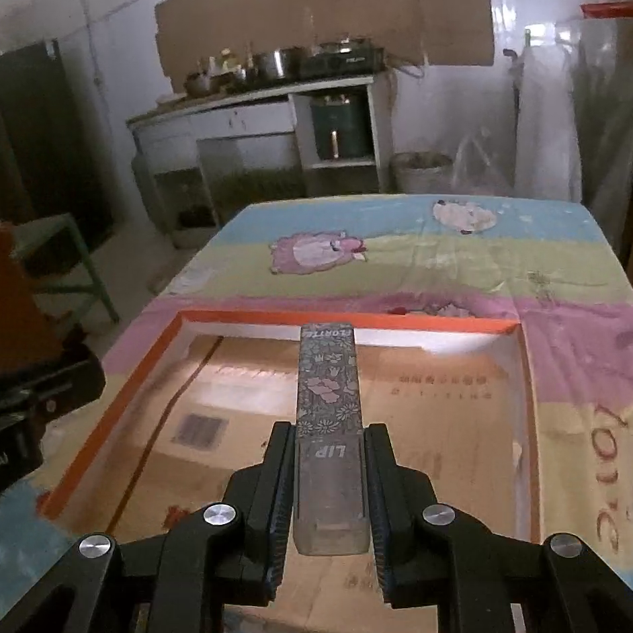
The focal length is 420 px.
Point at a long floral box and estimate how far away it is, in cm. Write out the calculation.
Position in the image: (328, 404)
Edge pixels: (296, 440), (363, 440)
Apparent size = 363 - 296 = 67 px
Real size ≈ 1.9 cm
Distance from the camera = focal length · real size / apparent size = 420 · 1.9 / 67 = 11.9 cm
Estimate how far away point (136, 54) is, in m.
1.908
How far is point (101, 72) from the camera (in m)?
2.013
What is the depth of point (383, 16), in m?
1.559
